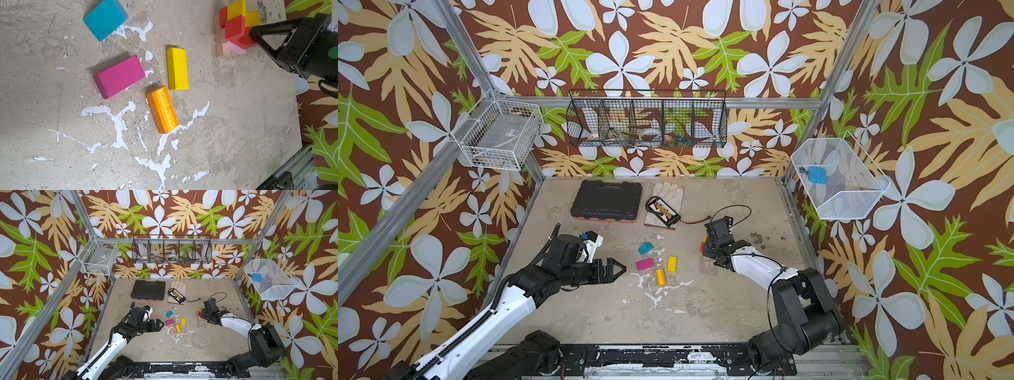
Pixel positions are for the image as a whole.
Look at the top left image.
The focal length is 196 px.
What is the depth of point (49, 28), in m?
0.20
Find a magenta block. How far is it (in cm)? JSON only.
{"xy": [119, 76], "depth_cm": 23.3}
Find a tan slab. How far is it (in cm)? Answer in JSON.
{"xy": [216, 25], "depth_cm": 37.2}
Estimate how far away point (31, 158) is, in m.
0.19
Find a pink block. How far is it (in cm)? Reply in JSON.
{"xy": [234, 47], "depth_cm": 36.7}
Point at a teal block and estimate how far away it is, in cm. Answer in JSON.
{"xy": [106, 17], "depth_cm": 22.4}
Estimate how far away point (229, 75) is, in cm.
39.3
